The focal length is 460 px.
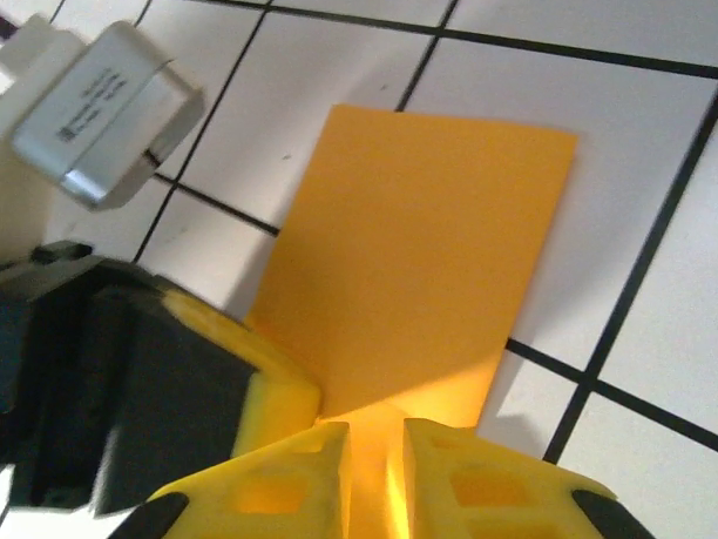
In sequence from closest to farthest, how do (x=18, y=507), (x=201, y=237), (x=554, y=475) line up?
(x=554, y=475), (x=18, y=507), (x=201, y=237)

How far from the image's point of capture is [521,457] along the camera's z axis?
71 mm

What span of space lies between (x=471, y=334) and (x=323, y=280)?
0.060 m

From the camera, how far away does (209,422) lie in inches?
5.06

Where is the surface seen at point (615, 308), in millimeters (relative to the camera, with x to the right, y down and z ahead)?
(75, 11, 133)

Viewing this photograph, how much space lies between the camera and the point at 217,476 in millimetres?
68

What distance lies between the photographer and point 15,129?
10.8 centimetres

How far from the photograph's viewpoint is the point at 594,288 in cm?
13.7

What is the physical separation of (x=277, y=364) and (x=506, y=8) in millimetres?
155

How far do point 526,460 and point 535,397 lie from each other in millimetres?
72

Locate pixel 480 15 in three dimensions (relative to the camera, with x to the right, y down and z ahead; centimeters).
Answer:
(4.7, -9.8, 17.8)

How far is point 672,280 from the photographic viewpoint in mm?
129

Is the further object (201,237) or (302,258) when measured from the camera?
(201,237)

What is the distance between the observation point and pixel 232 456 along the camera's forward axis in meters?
0.132

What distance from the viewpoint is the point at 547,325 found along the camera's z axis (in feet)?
0.459

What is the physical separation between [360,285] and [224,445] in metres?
0.071

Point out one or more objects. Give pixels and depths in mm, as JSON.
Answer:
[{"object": "paper", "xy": [425, 247], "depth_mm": 164}, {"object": "white box", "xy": [102, 118], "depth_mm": 111}]

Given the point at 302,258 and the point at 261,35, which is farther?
the point at 261,35
